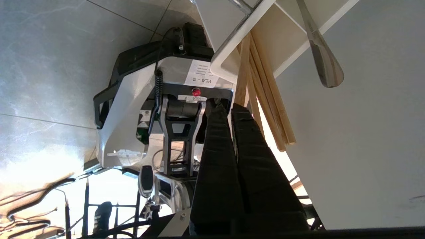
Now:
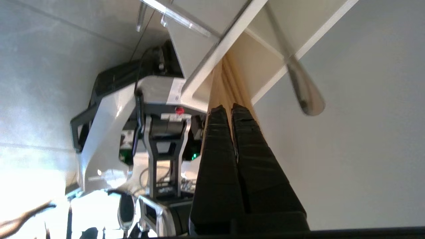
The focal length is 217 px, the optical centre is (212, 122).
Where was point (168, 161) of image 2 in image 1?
[182, 142]
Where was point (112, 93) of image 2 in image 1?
[133, 72]
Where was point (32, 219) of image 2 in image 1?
[53, 191]
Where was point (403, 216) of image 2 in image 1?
[409, 176]
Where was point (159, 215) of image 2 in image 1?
[174, 188]
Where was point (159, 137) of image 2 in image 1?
[175, 118]
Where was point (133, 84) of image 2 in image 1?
[154, 64]
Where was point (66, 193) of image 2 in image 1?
[84, 169]
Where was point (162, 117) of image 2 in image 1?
[179, 98]
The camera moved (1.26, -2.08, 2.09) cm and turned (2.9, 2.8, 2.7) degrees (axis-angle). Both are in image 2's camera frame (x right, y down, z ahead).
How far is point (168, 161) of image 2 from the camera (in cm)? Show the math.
Match in image 1: (182, 142)
Lens distortion: small
With the camera's turn undone = (182, 142) rotated by (-2.9, -2.8, -2.7) degrees = (172, 155)
Shift in y = 155 - 161 = -6 px, too small to triangulate
Depth by eye ≈ 85.6 cm
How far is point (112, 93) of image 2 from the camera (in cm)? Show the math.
Match in image 1: (133, 72)
Lens distortion: small
With the camera's turn undone = (133, 72) rotated by (-2.9, -2.8, -2.7) degrees = (120, 87)
Shift in x = 120 - 112 = 8 px, too small to triangulate
Depth by eye ≈ 56.8 cm
